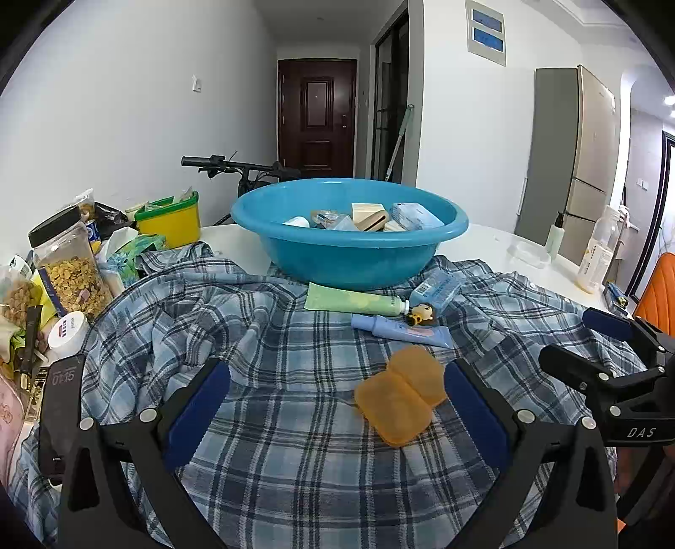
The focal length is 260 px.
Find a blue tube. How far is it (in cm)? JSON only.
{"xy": [437, 336], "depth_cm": 25.8}
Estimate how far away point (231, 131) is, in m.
1.569
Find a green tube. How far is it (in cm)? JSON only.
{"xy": [322, 298], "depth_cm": 30.3}
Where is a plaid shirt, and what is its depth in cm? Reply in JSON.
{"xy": [289, 466], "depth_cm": 15.2}
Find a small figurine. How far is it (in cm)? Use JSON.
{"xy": [420, 313], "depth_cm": 27.5}
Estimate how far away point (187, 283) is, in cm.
29.5
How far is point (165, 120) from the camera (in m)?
0.734
